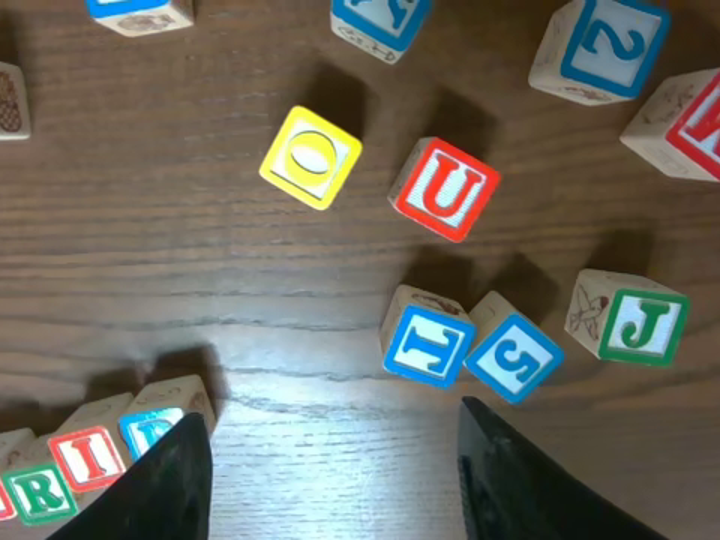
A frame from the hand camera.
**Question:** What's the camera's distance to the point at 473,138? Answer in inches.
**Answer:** 8.3

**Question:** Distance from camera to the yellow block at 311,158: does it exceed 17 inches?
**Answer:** nope

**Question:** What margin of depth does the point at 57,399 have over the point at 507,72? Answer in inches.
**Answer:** 1.2

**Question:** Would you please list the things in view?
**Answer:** Toy blocks, a wood-grain surface and two dark gripper fingers.

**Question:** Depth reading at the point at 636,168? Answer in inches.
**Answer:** 8.5

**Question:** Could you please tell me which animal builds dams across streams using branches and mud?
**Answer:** The beaver.

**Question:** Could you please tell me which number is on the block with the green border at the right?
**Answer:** The block with the green border at the right actually shows the letter J, not a number.

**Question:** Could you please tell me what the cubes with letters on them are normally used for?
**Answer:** They are normally used by young children for stacking, playing and learning letters.

